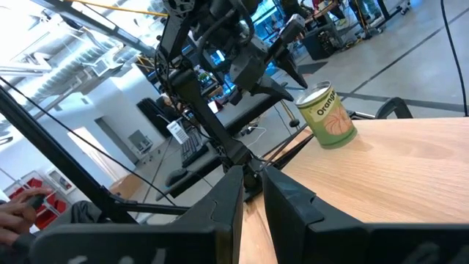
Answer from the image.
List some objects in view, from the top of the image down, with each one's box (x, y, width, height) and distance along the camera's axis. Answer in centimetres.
1. green orange can: [295, 81, 62, 68]; 40.6 cm
2. black keyboard: [181, 129, 27, 39]; 124.0 cm
3. black computer mouse: [166, 168, 22, 19]; 107.7 cm

